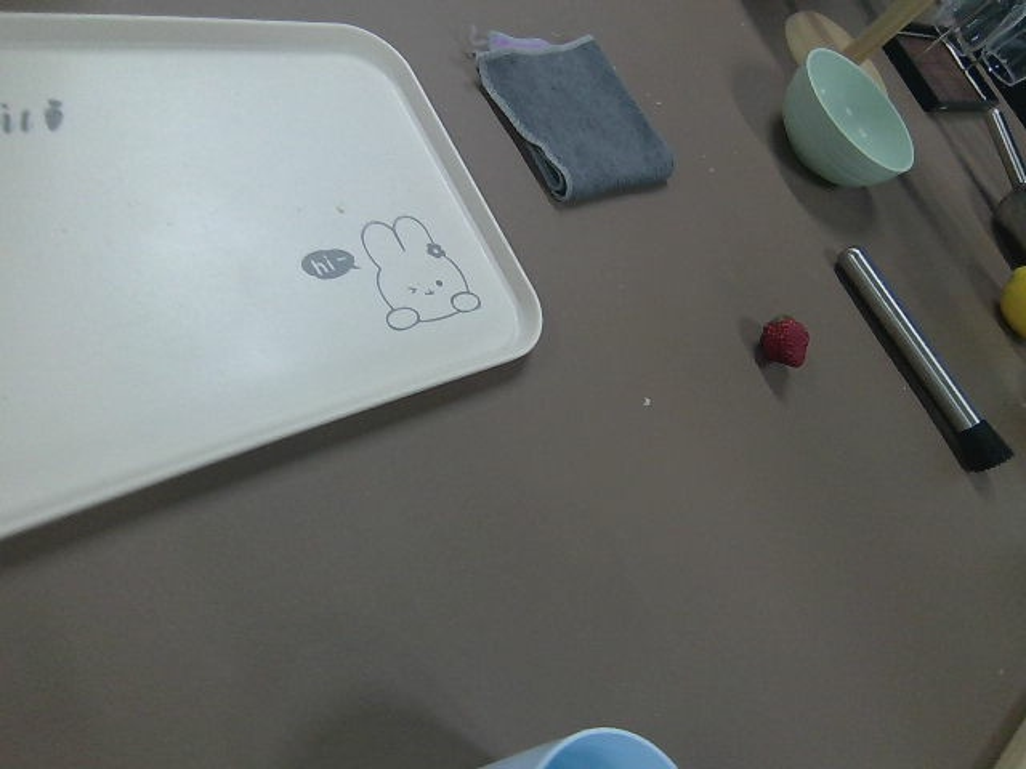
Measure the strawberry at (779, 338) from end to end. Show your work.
Physical size ~ 3.0 cm
Edge pixels: (762, 333), (806, 346)
Size in the image = sqrt((806 - 762)**2 + (346 - 333)**2) = 46 px
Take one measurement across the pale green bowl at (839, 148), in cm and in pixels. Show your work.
Physical size ~ 12.1 cm
Edge pixels: (793, 77), (893, 176)
Size in the image = sqrt((893 - 793)**2 + (176 - 77)**2) = 141 px
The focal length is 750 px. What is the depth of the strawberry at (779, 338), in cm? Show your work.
Distance from the camera = focal length * physical size / size in the image = 750 * 3.0 / 46 = 48.9 cm
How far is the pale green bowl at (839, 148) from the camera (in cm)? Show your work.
Distance from the camera = focal length * physical size / size in the image = 750 * 12.1 / 141 = 64.4 cm
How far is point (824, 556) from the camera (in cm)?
46.4
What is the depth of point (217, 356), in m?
0.320
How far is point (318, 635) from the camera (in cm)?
29.4
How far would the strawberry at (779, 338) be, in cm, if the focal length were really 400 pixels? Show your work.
Distance from the camera = focal length * physical size / size in the image = 400 * 3.0 / 46 = 26.1 cm
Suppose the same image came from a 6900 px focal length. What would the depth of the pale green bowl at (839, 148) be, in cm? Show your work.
Distance from the camera = focal length * physical size / size in the image = 6900 * 12.1 / 141 = 592.1 cm
